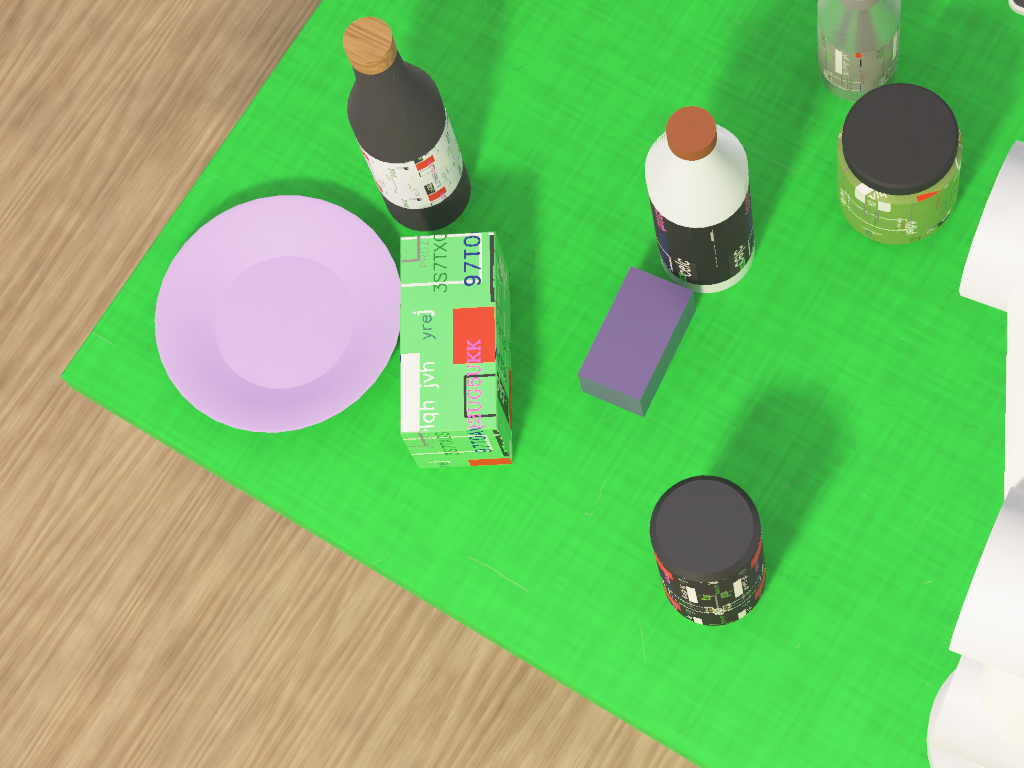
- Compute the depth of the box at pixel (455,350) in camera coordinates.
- 157 cm
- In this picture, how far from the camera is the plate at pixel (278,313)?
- 168 cm
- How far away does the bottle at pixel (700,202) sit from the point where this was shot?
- 151 cm
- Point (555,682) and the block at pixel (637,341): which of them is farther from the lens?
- Point (555,682)
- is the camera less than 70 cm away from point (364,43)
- No
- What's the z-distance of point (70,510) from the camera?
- 240 cm
